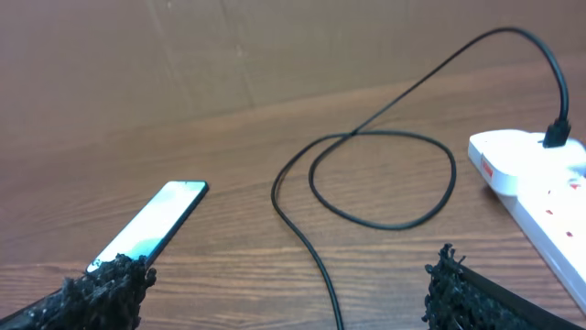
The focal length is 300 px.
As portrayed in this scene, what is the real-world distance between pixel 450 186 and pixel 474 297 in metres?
0.27

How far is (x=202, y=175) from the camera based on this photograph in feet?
1.49

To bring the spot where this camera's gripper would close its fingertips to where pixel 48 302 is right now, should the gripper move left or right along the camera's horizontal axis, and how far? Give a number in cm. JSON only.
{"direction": "left", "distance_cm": 5.0}

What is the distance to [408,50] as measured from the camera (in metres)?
0.54

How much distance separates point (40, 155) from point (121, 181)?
1.220ft

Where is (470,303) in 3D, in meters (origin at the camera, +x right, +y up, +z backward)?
(0.047, -0.036, -0.076)

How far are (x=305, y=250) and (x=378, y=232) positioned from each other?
0.07 meters

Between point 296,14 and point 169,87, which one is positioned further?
point 169,87

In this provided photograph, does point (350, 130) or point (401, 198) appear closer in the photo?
point (401, 198)

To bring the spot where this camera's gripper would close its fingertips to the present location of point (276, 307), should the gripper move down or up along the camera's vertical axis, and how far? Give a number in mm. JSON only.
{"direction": "down", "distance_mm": 87}

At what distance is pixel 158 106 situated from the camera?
660 mm

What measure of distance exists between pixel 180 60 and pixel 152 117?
16.3 centimetres

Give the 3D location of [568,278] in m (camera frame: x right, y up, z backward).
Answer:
(0.194, -0.080, -0.206)

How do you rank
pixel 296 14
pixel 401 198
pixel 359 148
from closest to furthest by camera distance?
pixel 401 198 < pixel 359 148 < pixel 296 14

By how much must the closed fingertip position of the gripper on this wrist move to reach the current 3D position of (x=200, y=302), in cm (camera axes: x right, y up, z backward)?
(-8.3, -9.3, -17.7)

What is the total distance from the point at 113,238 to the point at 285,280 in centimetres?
24.6

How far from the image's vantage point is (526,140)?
26.0 cm

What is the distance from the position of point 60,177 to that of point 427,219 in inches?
25.38

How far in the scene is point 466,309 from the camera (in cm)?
7.8

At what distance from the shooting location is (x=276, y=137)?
1.642ft

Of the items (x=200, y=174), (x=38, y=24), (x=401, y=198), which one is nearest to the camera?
(x=401, y=198)

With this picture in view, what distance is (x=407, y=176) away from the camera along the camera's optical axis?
346 mm

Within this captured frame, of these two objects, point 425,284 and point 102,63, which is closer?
point 425,284

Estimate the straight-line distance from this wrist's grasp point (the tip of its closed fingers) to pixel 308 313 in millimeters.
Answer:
169

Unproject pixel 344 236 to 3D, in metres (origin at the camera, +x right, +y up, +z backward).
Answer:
(0.054, -0.072, -0.295)

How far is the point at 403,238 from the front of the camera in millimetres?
278

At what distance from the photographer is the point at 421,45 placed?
0.53 meters
